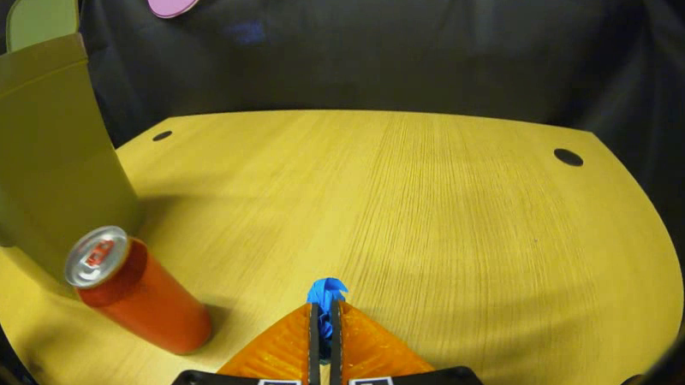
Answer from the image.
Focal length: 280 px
Q1. Does the can at (141, 290) sit beyond the 7.2 in mark from the camera?
A1. No

Q2. i need the depth for the spot at pixel (500, 207)
Answer in inches. Use a full sentence.
A2. In this image, the depth of the spot at pixel (500, 207) is roughly 10.8 in.

Q3. What is the direct line distance between the can at (141, 290) and the wooden desk at (419, 211), in inches? Use a full sentence.
A3. The wooden desk at (419, 211) lies at a distance from the can at (141, 290) of about 10.3 in.

